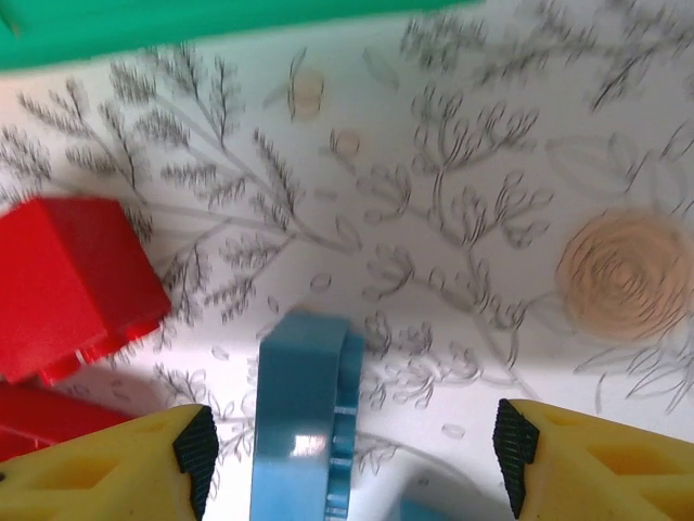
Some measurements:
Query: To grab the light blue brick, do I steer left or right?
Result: left
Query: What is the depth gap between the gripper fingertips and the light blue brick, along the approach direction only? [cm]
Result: 0.5 cm
